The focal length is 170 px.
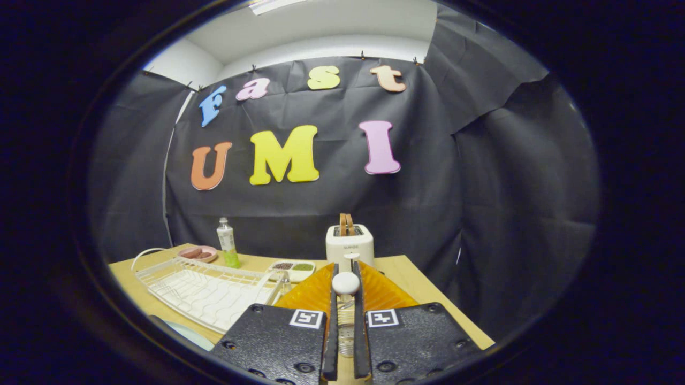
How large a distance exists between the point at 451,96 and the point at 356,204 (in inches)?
34.15

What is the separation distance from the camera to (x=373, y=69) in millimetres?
780

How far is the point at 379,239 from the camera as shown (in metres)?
0.75

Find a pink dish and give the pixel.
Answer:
(197, 253)

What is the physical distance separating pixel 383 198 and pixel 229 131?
0.93 meters

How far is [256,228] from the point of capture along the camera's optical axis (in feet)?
2.34

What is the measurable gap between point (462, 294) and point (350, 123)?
1173 mm

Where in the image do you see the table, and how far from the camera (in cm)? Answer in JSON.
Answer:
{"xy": [412, 270], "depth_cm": 48.3}

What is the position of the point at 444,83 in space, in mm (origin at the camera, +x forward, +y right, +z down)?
(663, 574, -774)

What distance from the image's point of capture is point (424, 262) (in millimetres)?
742

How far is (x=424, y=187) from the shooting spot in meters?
0.77

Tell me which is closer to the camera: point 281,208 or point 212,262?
point 212,262

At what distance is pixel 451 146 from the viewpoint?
0.75 metres

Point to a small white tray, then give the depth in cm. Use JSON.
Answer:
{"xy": [293, 269], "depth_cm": 52.6}

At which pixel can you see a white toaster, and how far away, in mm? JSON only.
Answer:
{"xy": [350, 243], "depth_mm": 386}

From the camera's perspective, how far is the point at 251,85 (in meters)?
0.75

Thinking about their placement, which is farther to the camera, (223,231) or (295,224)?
(295,224)

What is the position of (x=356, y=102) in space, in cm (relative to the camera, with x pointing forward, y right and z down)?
(77.8, 4.5, -57.1)

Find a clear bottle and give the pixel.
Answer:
(227,243)

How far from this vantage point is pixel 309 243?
728 millimetres

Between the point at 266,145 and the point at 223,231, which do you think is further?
the point at 266,145

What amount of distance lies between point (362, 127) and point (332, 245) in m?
0.65
